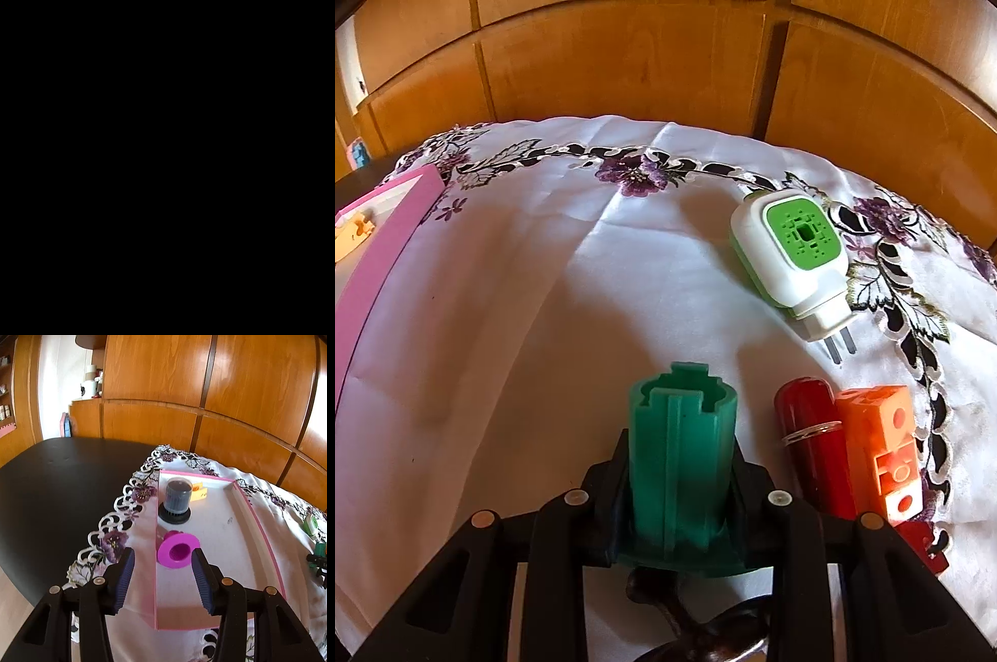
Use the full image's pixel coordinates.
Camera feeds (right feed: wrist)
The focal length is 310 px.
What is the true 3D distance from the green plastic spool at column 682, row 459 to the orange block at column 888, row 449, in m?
0.080
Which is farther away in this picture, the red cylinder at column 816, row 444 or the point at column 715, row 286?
point at column 715, row 286
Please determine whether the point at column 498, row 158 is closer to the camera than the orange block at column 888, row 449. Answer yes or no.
No
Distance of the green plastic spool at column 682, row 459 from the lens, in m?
0.078
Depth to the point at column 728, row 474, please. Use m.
0.083
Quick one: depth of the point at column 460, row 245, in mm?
176
